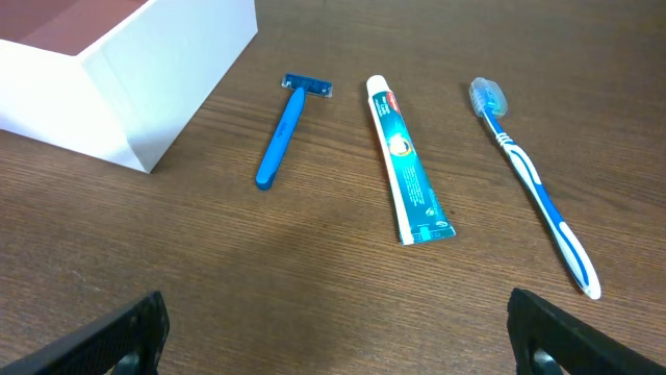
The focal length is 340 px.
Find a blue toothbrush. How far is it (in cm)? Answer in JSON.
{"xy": [489, 100], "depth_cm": 28.3}
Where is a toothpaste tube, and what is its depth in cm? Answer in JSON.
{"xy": [424, 225], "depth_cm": 21.6}
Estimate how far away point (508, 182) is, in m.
0.251
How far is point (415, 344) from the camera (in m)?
0.183
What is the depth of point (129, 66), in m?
0.189
